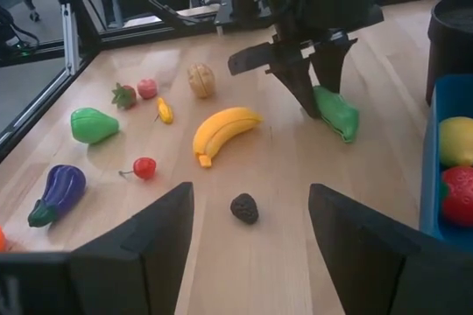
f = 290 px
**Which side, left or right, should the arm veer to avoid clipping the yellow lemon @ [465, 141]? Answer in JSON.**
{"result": "left"}

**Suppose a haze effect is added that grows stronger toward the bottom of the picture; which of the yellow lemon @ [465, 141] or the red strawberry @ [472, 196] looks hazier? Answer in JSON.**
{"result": "the red strawberry"}

